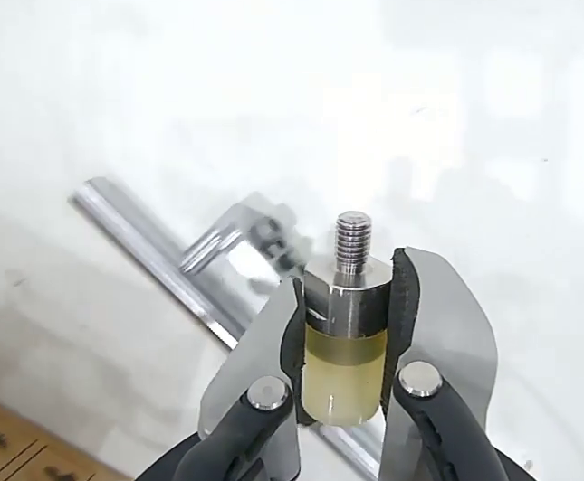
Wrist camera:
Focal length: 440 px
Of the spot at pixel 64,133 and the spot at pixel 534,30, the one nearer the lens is the spot at pixel 534,30.
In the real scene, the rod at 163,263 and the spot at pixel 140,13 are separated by 0.094 meters, point to point.
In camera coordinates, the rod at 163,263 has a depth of 0.189 meters.
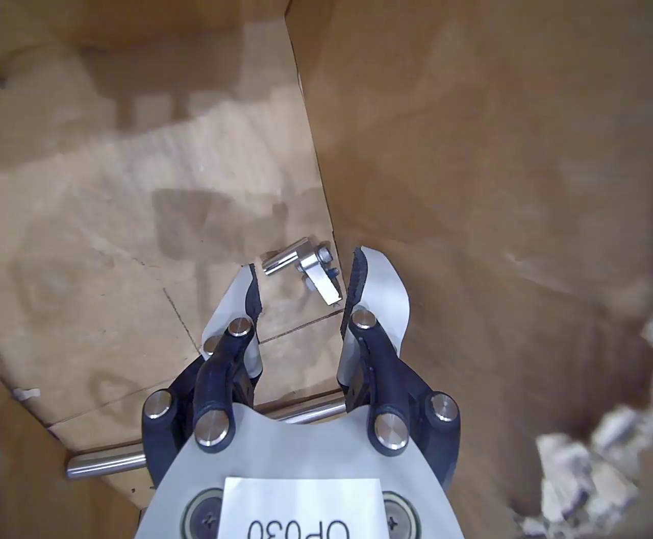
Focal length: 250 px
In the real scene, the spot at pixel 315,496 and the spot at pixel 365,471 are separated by 0.014 meters, point to point.
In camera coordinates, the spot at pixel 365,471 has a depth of 0.062 meters.
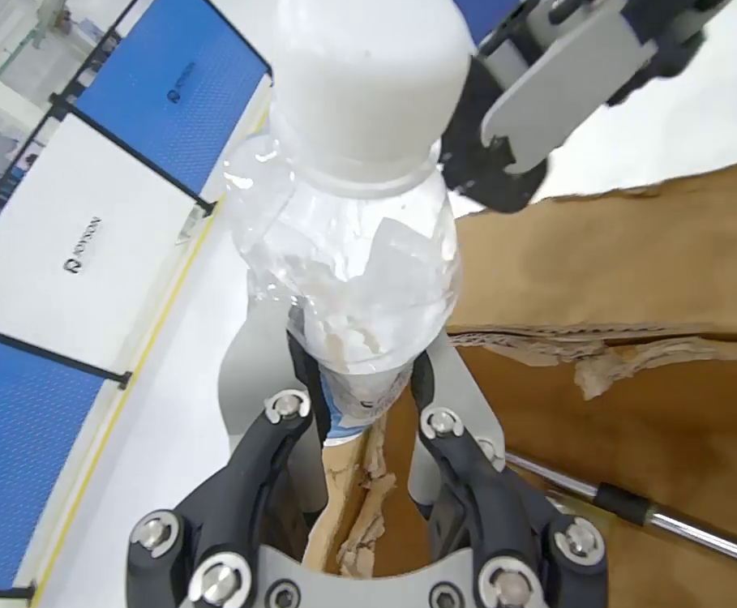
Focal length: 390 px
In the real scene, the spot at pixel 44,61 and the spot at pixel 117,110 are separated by 6.353 meters, point to point.
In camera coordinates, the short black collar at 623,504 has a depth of 0.249 meters.
